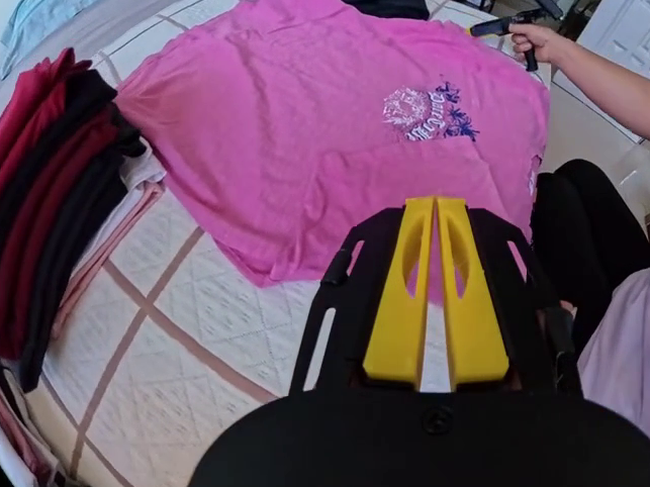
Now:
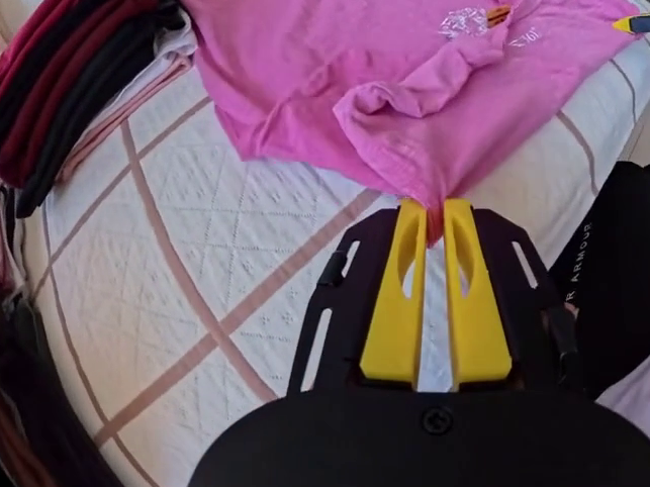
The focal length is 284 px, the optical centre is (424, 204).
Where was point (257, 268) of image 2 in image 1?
hidden
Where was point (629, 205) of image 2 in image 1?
[555, 209]
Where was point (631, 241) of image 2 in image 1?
[566, 236]
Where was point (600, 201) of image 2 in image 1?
[533, 213]
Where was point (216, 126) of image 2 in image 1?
[229, 252]
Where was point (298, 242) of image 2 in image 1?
hidden
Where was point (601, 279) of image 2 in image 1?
[555, 271]
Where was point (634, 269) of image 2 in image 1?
[575, 255]
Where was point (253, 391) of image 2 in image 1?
hidden
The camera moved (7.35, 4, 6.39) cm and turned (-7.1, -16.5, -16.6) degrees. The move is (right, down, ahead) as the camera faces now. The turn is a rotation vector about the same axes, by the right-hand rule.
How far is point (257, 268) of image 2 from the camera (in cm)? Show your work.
In image 1: hidden, so can't triangulate
Depth by eye ≈ 17.6 cm
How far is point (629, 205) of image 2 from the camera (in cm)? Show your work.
In image 1: (555, 209)
Lens distortion: too large to triangulate
Depth by eye ≈ 33.7 cm
